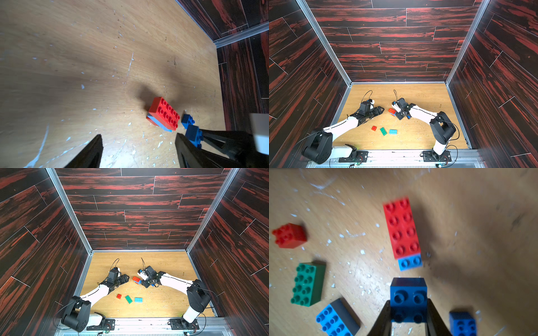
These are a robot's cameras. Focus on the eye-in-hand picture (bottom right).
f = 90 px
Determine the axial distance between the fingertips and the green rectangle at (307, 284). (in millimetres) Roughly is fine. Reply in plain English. Close to 55mm.
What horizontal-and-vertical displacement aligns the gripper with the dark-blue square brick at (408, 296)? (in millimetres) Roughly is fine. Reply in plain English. 3mm right and 19mm up.
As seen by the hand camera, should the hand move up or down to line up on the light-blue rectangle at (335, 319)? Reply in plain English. Needs to go down.
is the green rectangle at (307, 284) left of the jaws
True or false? true
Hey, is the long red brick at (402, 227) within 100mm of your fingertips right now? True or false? true
